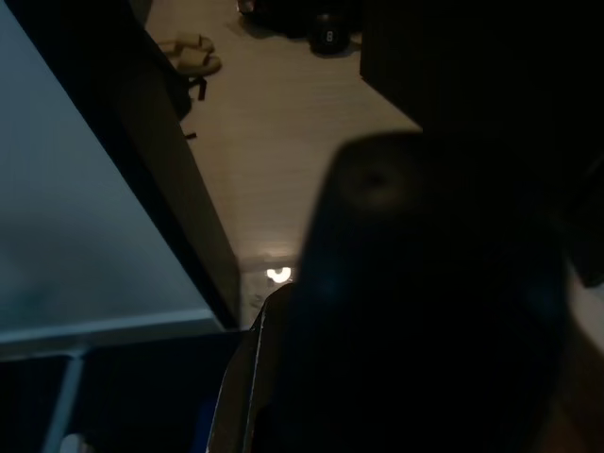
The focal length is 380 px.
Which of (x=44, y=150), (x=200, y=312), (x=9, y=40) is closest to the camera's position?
(x=9, y=40)

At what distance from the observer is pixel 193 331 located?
876mm

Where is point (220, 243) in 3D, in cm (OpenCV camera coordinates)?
(-18.0, 4.8, 84.0)

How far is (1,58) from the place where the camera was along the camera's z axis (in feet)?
1.139

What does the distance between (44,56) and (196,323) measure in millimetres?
624

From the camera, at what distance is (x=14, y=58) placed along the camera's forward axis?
1.140ft

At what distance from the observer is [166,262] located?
656mm

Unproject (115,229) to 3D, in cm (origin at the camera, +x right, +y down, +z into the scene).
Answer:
(-27.9, 1.3, 56.7)

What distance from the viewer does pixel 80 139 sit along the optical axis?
0.429 metres

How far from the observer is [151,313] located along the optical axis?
2.694 feet

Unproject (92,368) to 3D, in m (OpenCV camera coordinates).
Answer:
(-0.488, 0.342, 0.879)

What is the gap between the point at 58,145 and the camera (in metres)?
0.434

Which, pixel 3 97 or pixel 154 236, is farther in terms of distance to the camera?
pixel 154 236

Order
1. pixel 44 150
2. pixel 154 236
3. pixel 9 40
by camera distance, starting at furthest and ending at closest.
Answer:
pixel 154 236, pixel 44 150, pixel 9 40

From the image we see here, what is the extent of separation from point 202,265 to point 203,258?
0.044 feet

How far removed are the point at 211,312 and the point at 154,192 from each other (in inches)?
15.71

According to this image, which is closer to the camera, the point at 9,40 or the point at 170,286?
the point at 9,40

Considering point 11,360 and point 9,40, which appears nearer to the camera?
point 9,40

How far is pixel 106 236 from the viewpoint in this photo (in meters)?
0.577

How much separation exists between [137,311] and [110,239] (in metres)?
0.283

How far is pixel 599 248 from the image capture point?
889mm

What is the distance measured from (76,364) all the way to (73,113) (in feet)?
2.364

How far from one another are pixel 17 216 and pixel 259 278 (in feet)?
1.826
